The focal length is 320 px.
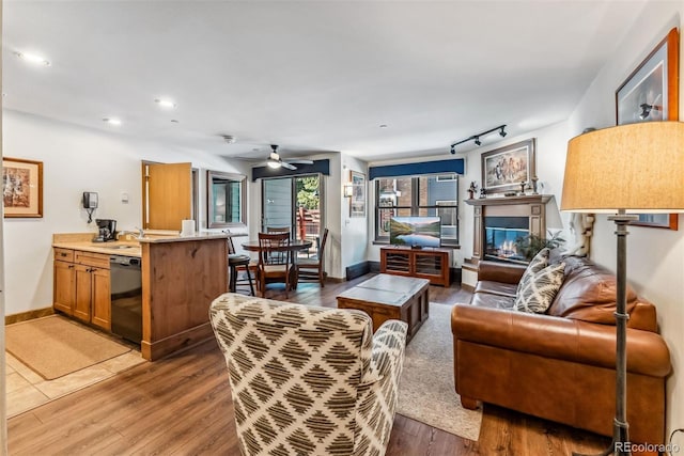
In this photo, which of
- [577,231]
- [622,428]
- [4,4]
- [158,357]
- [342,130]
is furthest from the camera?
[342,130]

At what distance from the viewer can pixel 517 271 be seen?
3436mm

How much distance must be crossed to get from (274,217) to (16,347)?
423 cm

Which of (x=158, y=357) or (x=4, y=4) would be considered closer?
(x=4, y=4)

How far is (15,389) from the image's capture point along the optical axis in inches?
89.0

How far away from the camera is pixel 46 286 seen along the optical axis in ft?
12.5

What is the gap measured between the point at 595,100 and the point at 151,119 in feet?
15.1

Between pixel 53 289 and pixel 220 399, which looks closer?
pixel 220 399

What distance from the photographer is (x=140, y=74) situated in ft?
8.64

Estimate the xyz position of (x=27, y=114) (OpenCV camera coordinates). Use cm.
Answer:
(-358, -129, 361)

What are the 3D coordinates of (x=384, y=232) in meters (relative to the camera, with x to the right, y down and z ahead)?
(0.90, 0.09, 6.78)

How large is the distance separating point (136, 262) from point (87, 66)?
1.62m

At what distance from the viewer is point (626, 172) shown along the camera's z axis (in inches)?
50.0

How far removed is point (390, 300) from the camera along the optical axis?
9.43 feet

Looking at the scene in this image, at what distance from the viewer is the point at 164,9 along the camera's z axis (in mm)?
1863

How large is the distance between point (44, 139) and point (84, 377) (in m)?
2.98

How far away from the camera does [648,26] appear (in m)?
1.87

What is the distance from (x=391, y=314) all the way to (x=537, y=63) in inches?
92.3

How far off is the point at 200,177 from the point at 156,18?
12.9 feet

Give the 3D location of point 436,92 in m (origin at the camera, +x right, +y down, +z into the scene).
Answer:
(0.90, -1.29, 3.03)

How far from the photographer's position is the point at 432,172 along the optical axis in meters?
6.02

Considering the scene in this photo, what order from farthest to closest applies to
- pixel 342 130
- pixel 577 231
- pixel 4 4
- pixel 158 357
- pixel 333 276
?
pixel 333 276 > pixel 342 130 > pixel 577 231 > pixel 158 357 > pixel 4 4
